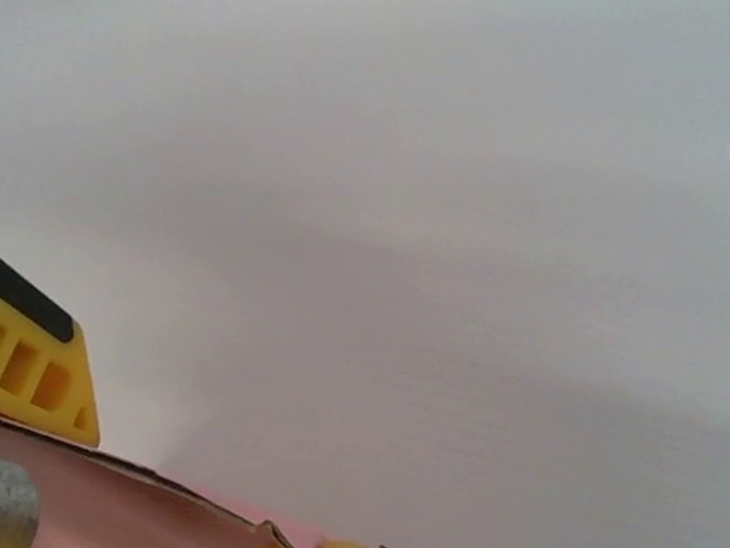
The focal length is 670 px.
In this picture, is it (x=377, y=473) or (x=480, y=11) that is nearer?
(x=377, y=473)

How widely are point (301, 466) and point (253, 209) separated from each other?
14.2 centimetres

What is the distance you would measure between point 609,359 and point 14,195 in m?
0.371

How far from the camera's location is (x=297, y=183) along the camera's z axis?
335mm

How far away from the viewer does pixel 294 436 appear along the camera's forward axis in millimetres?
252

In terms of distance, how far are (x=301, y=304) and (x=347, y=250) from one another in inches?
1.28

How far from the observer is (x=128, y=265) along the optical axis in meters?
0.341

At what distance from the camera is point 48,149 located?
436 millimetres

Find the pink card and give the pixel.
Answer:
(127, 526)

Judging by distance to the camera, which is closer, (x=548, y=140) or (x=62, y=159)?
(x=548, y=140)

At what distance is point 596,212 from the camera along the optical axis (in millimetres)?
270

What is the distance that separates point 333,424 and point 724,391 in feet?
0.427

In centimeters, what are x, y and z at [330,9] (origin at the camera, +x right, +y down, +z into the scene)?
(-2.2, -16.1, 41.8)

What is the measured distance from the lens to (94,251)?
1.170 feet

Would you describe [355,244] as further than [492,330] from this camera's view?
Yes

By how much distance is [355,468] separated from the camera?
0.237 metres

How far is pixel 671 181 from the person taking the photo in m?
0.267

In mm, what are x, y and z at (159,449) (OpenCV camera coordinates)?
(-85, 73, 267)
